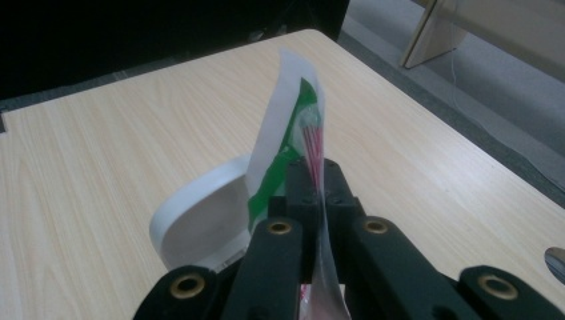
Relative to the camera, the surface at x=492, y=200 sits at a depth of 37.2 centimeters.
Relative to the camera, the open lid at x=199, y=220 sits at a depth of 14.1 centimeters.
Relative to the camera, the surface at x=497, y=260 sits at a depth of 32.2 centimeters.
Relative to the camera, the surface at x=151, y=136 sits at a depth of 37.2 centimeters.
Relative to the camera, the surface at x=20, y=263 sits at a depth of 26.6 centimeters.
